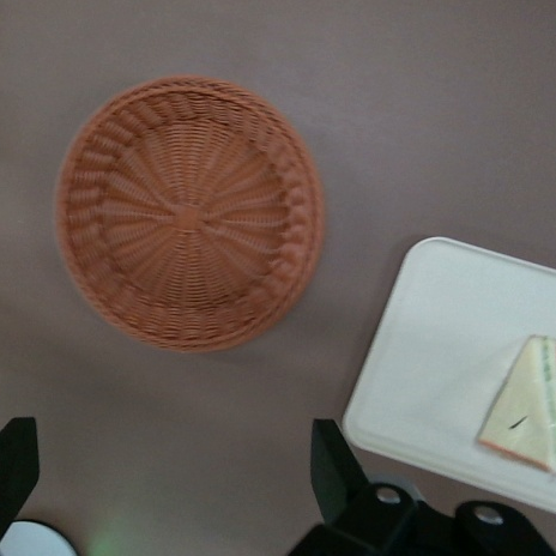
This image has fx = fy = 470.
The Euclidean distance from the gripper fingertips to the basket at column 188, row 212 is 39.0 cm.
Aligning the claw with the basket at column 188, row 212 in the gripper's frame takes 1.3 cm to the left and 6.1 cm up.
